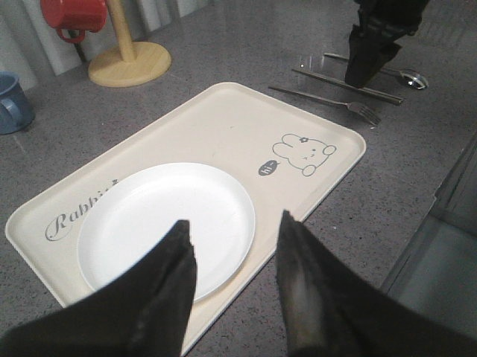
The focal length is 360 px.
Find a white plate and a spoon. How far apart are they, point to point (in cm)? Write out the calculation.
White plate: pixel (136, 212), depth ~ 41.6 cm
Spoon: pixel (414, 79), depth ~ 57.5 cm
Offset in the image plane ~ 43.2 cm
Depth offset = 57.5 - 41.6 = 15.9 cm
Total distance = sqrt(offset in the image plane**2 + depth offset**2) = sqrt(43.2**2 + 15.9**2) = 46.0 cm
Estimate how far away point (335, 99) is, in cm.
56.0
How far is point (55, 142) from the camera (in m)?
0.531
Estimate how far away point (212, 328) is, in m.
0.323
